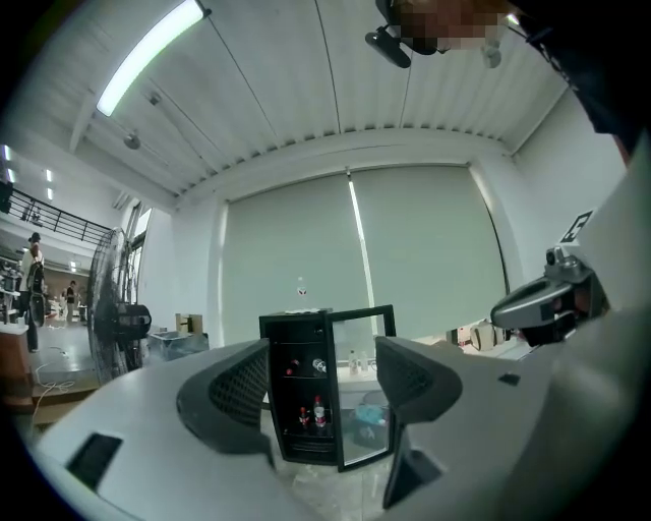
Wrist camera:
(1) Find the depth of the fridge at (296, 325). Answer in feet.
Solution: About 2.7 feet.
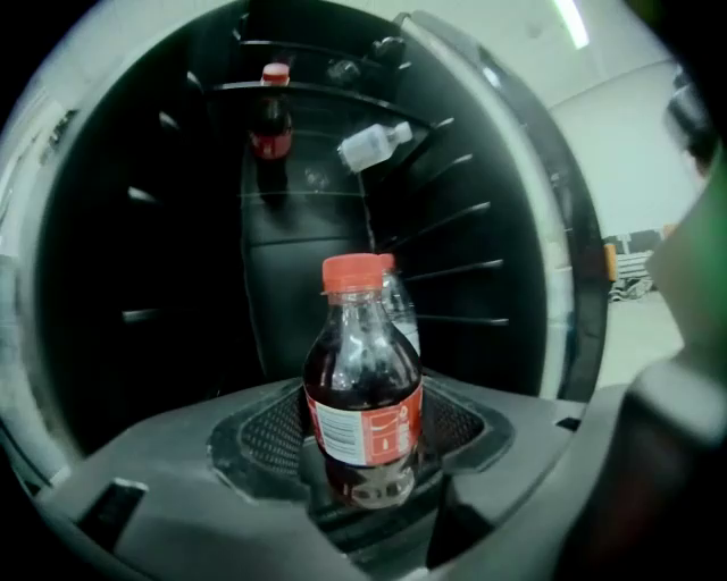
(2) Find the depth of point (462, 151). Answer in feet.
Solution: About 0.5 feet.
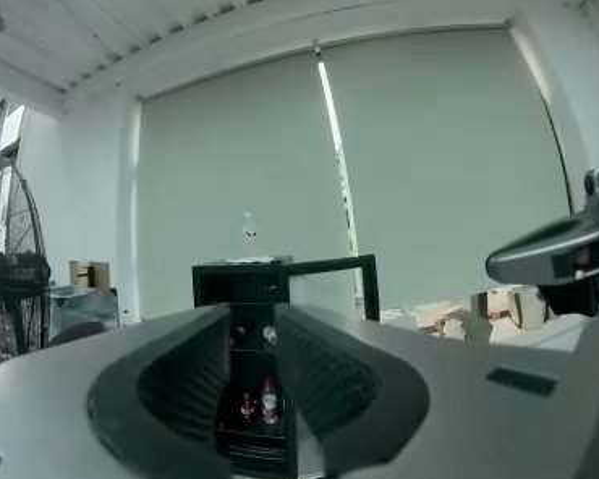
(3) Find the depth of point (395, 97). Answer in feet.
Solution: About 5.1 feet.
